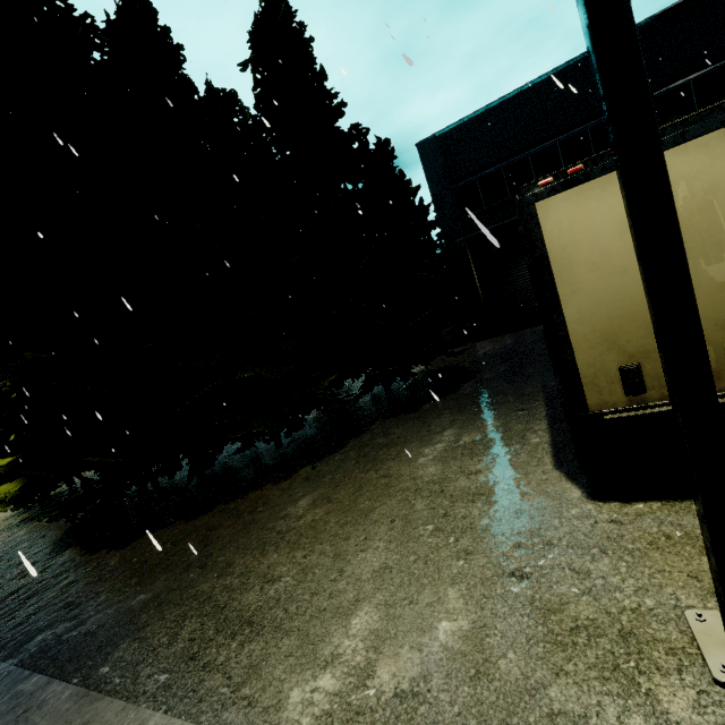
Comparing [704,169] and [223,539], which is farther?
[223,539]

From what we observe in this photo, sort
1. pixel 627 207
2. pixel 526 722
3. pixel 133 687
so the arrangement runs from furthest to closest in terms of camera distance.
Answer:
pixel 133 687, pixel 526 722, pixel 627 207

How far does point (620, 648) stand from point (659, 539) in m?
1.30

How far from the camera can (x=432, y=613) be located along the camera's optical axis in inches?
136

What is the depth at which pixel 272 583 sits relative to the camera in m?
4.69

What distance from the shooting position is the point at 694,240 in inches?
127

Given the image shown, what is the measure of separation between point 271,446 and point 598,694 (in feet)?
33.0

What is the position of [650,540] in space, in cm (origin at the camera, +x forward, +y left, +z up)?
(347, -276, -171)

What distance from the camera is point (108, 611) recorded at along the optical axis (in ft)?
17.4

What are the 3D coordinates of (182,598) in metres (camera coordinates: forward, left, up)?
(5.00, 2.48, -3.26)

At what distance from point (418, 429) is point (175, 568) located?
17.8ft

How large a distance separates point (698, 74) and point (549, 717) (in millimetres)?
20411

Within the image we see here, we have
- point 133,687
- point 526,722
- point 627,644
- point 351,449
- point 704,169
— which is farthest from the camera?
point 351,449

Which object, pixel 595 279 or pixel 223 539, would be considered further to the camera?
pixel 223 539

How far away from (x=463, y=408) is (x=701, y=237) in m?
6.29

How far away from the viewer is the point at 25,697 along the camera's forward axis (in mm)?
3898

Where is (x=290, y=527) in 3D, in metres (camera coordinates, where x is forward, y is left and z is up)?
(5.99, 1.19, -2.72)

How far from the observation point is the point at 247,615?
426 cm

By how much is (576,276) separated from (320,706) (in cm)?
447

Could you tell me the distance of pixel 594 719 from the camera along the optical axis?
2301 millimetres

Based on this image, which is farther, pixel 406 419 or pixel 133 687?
pixel 406 419

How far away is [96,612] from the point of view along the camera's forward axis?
211 inches

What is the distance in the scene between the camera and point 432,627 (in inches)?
131
